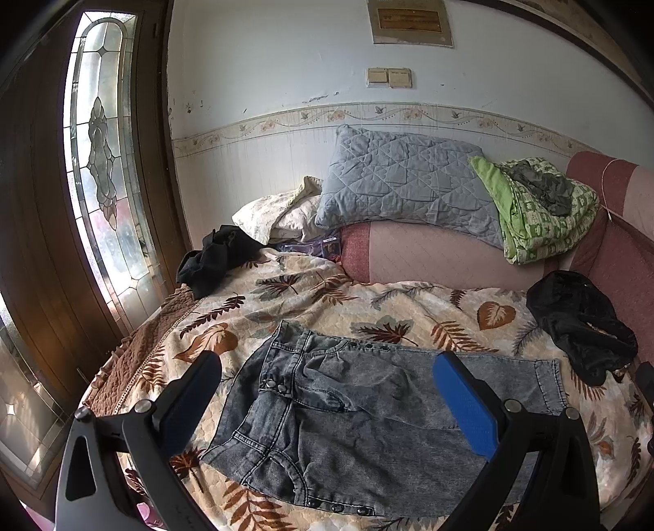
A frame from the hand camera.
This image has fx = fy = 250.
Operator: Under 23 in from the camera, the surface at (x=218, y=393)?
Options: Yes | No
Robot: Yes
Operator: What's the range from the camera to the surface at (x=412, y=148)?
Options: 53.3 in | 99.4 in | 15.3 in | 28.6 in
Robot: 28.6 in
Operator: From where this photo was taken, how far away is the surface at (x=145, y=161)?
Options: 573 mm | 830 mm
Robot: 830 mm
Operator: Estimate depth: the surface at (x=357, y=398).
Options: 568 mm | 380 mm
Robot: 380 mm
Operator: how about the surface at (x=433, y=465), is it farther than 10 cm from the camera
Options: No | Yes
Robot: Yes
